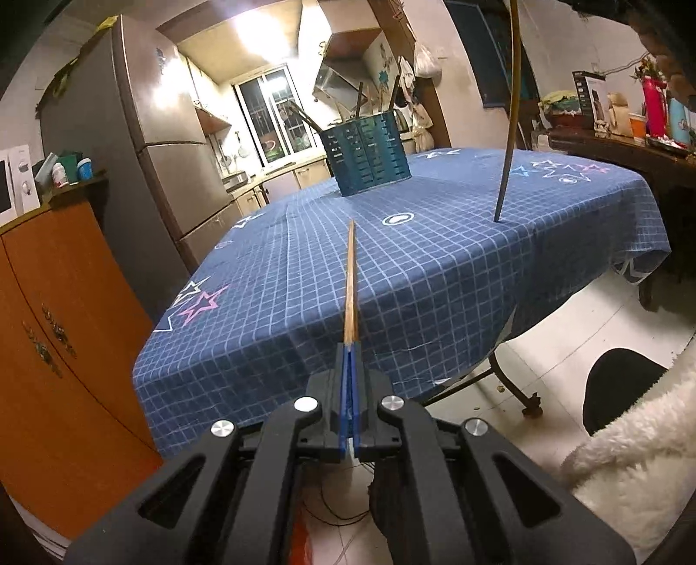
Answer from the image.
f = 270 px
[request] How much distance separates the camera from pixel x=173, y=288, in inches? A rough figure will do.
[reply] 32 in, roughly.
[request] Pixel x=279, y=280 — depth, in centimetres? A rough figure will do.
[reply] Estimated at 25 cm.
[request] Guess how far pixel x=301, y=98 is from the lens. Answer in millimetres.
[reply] Somewhere near 2889 mm.
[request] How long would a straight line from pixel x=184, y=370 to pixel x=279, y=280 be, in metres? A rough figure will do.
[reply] Close to 0.12 m.
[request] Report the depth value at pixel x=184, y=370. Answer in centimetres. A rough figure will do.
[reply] Pixel x=184, y=370 sits about 18 cm away.
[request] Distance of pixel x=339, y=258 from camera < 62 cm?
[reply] Yes.
